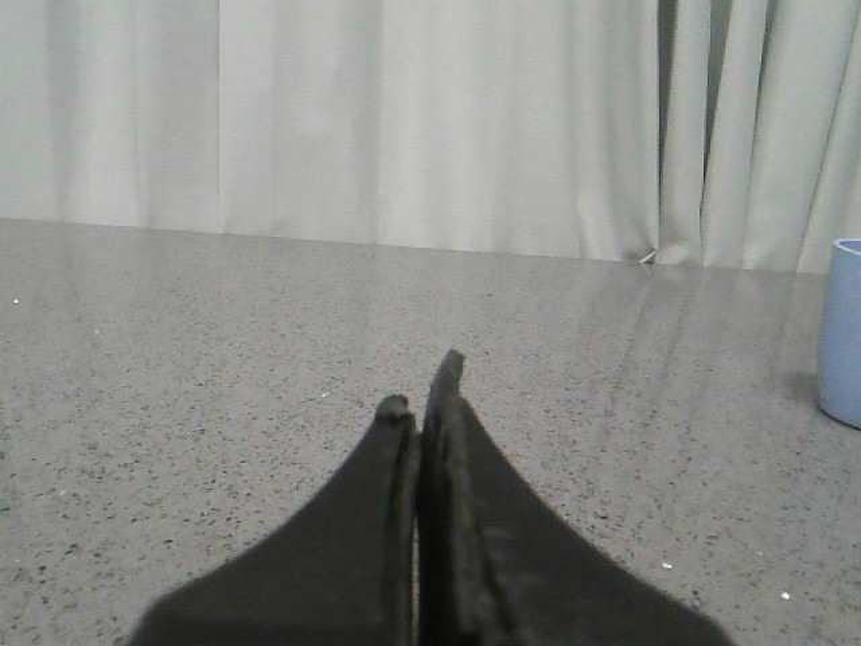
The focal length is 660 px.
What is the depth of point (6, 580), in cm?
23.2
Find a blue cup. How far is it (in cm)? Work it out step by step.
Location: (841, 319)
Edges: (839, 240), (839, 420)
Size in the image = 420 - 240 = 180 px
Real size: about 11.0 cm
Distance = focal length * real size / size in the image = 660 * 11.0 / 180 = 40.3 cm
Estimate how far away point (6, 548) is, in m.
0.25
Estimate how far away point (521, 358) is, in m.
0.47
